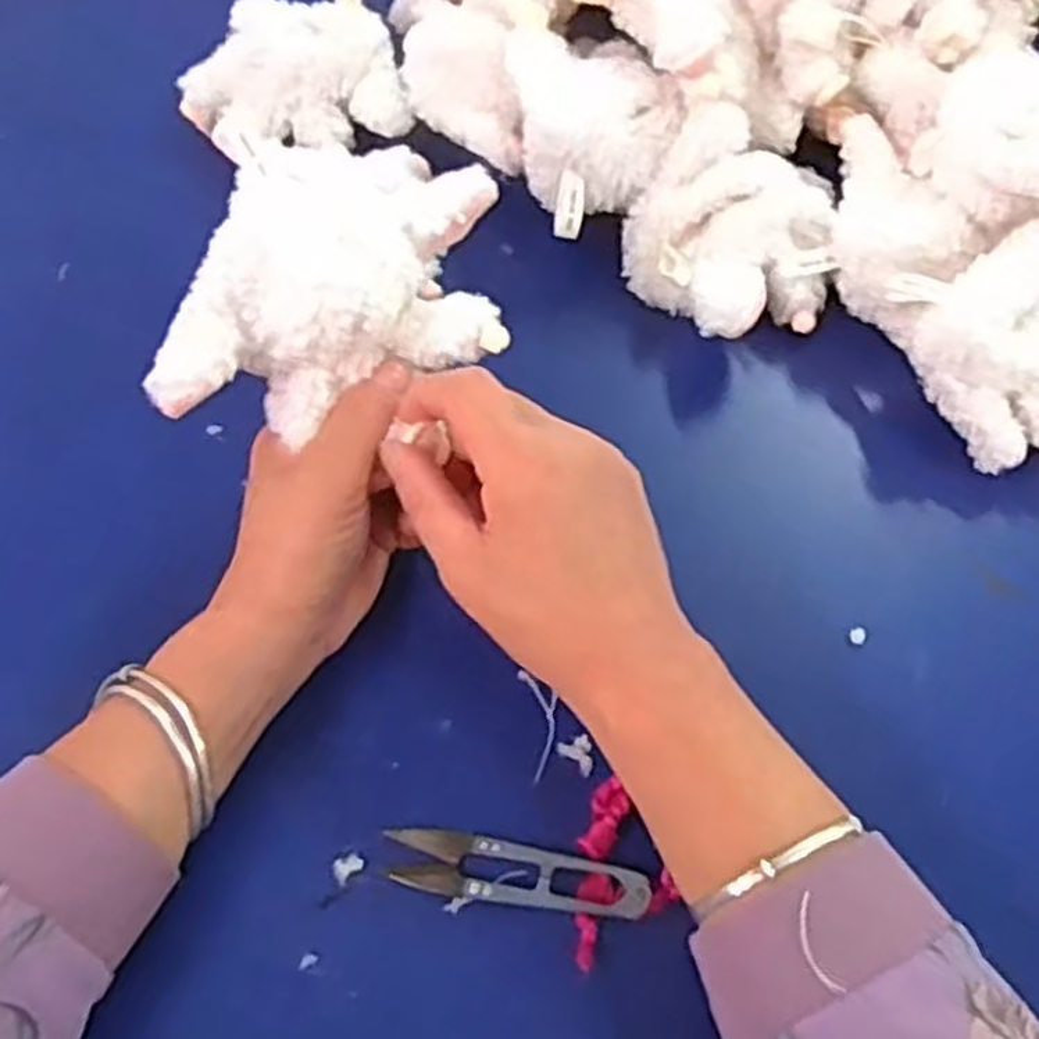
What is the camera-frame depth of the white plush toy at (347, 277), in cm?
39.2
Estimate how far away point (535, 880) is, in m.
0.391
